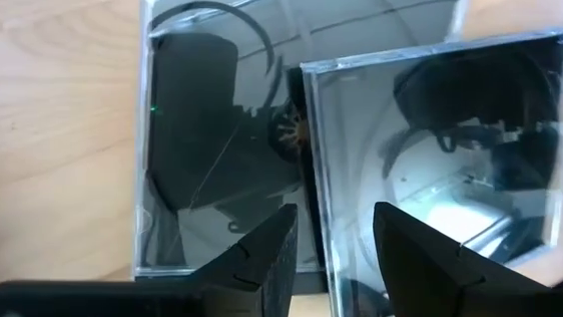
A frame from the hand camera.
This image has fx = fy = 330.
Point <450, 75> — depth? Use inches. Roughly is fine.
Around 6 inches.

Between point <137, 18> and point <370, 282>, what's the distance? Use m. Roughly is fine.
0.15 meters or so.

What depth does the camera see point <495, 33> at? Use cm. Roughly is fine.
Roughly 15 centimeters from the viewpoint.

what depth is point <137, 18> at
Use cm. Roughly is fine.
It's roughly 12 centimeters from the lens.

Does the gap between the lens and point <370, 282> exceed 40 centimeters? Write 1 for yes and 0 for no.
0

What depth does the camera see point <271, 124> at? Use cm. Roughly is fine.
Estimated at 14 centimeters.

